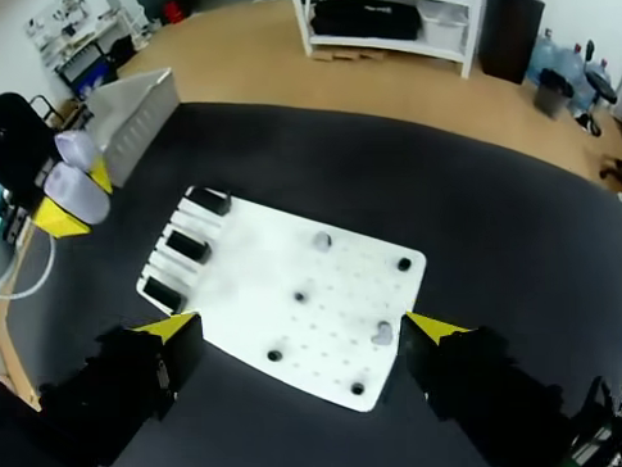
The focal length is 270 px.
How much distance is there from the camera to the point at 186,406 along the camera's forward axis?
0.23 m

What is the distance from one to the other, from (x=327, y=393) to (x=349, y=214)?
181mm

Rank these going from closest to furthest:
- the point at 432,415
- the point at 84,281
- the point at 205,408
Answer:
the point at 432,415, the point at 205,408, the point at 84,281

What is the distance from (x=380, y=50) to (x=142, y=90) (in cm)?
171.3

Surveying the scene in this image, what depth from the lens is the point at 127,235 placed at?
0.34 meters

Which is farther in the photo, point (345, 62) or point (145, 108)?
point (345, 62)

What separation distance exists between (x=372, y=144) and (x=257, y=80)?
1749 millimetres

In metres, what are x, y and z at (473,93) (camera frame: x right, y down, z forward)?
(1.034, -0.875, 1.320)

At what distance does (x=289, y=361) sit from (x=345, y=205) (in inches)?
6.69

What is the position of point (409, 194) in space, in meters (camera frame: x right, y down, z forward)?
(0.109, -0.043, 0.285)

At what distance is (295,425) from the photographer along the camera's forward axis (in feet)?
0.68

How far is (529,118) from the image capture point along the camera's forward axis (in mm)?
1176

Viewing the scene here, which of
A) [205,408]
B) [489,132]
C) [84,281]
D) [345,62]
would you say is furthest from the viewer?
[345,62]

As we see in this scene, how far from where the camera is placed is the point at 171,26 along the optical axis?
312.6 cm

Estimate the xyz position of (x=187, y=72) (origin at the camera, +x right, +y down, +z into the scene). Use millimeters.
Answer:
(-1147, -1488, 2014)

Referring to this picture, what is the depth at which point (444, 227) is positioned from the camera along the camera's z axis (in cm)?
26.2

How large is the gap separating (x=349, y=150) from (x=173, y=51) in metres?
3.39

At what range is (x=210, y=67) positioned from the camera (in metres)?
1.95

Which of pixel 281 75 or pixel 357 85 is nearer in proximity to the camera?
pixel 357 85

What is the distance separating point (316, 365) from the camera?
8.84 inches

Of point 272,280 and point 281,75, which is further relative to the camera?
point 281,75

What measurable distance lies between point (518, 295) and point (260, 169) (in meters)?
0.34

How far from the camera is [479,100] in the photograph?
1.29 meters
